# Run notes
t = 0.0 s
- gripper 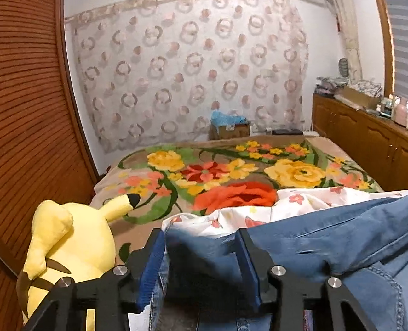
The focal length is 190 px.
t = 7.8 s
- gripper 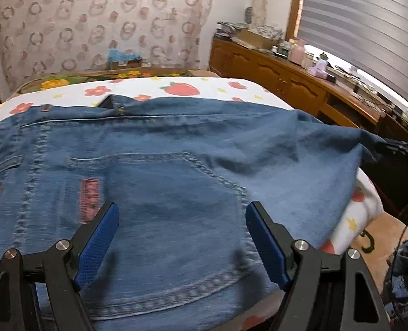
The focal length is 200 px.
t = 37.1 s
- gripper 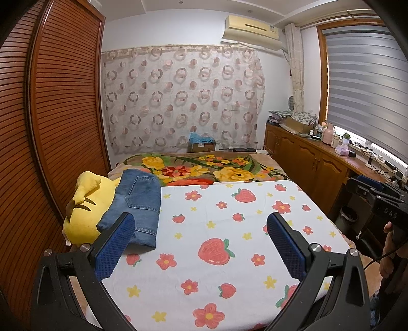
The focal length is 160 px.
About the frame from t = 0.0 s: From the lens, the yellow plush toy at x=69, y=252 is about 1.0 feet away.
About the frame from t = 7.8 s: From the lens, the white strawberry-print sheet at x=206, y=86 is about 1.4 feet away.
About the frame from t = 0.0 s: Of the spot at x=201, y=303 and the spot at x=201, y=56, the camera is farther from the spot at x=201, y=56.
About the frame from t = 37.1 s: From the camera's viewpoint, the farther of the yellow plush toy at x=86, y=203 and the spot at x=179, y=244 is the yellow plush toy at x=86, y=203.
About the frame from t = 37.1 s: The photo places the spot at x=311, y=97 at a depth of 4.9 feet.
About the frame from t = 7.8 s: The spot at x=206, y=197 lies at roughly 0.5 feet from the camera.
